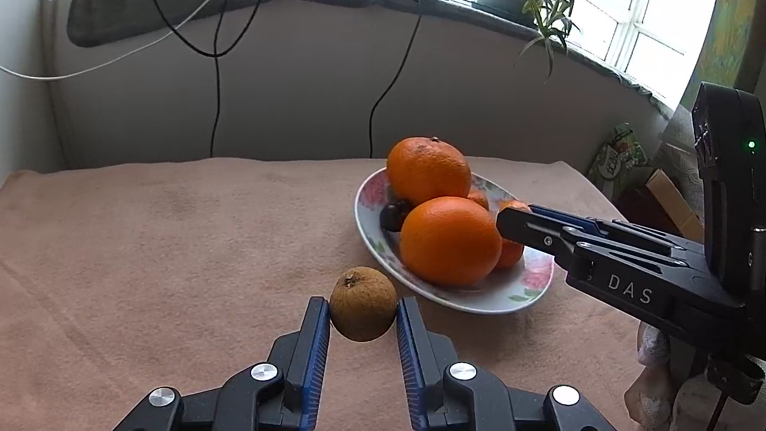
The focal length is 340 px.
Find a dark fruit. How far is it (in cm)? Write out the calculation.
Position in the image: (392, 217)
Edge pixels: (385, 230), (402, 198)
Span in the image = sqrt((402 - 385)^2 + (230 - 198)^2) = 36 px
Real span: about 2.8 cm
Distance = focal length * real span / span in the image = 340 * 2.8 / 36 = 26.4 cm
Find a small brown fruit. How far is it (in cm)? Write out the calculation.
Position in the image: (365, 297)
Edge pixels: (355, 340), (371, 268)
Span in the image = sqrt((371 - 355)^2 + (340 - 268)^2) = 74 px
Real span: about 2.6 cm
Distance = focal length * real span / span in the image = 340 * 2.6 / 74 = 11.9 cm
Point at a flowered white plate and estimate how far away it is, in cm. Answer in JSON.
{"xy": [510, 290], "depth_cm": 24.7}
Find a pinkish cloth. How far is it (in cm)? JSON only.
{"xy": [93, 290], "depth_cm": 18.9}
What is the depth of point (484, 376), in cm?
7.4
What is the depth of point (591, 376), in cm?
20.7
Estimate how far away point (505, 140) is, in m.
0.641
